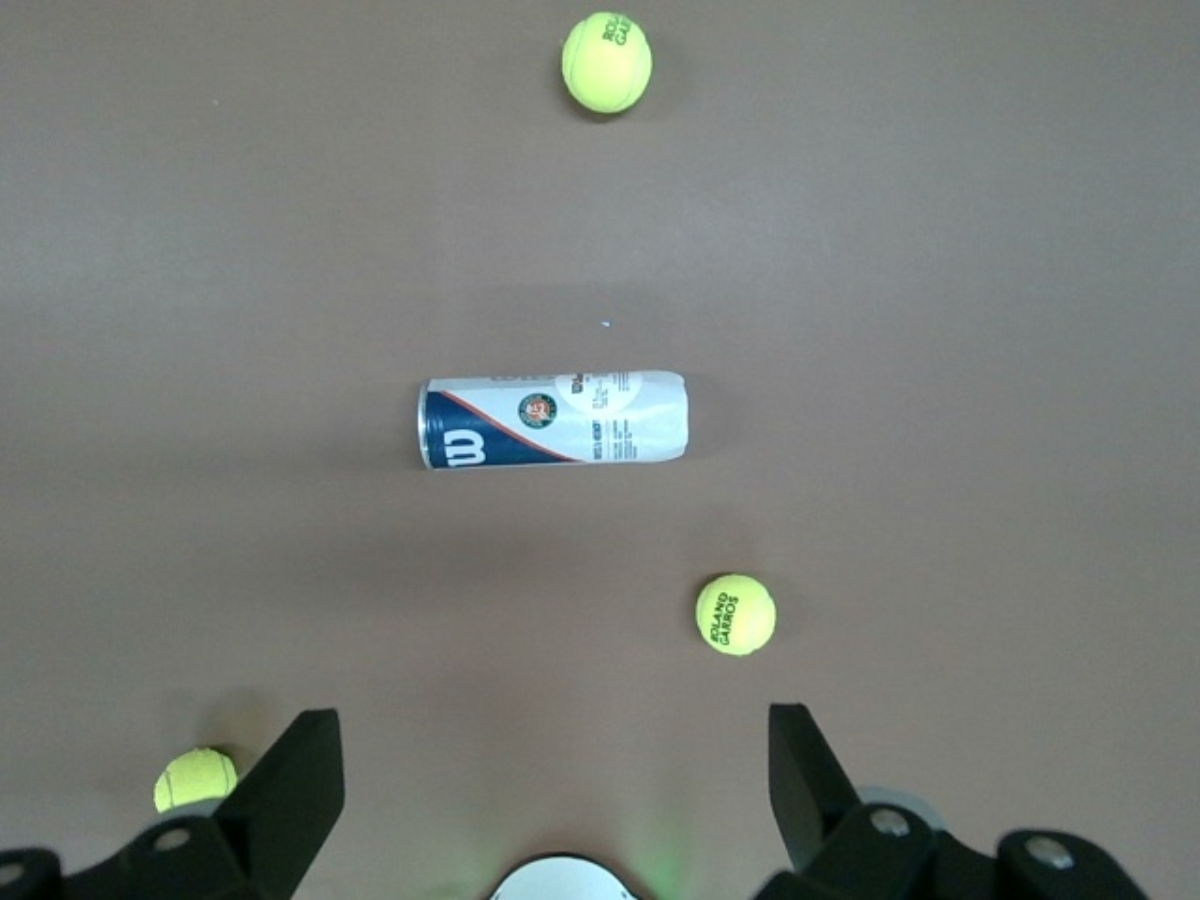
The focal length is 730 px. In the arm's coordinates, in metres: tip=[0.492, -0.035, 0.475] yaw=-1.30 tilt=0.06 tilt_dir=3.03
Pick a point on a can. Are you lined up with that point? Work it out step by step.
Can: pixel (585, 417)
Spot straight below the gripper: (596, 440)
Offset right in the image ≈ -0.007 m
Offset up in the image ≈ 0.019 m
Image right, in the arm's axes = (cos(yaw), sin(yaw)) = (cos(-1.30), sin(-1.30)) = (0.267, -0.964)
Image up, in the arm's axes = (-sin(yaw), cos(yaw)) = (0.964, 0.267)
Move = offset right * image right + offset up * image up = -0.007 * (0.267, -0.964) + 0.019 * (0.964, 0.267) = (0.016, 0.012) m
Target = tip + move = (0.492, -0.035) + (0.016, 0.012) = (0.508, -0.023) m
Length of the move = sqrt(0.016^2 + 0.012^2) = 0.02000 m
Lined up (within 0.02 m)? 0.02000 >= 0.02, so no
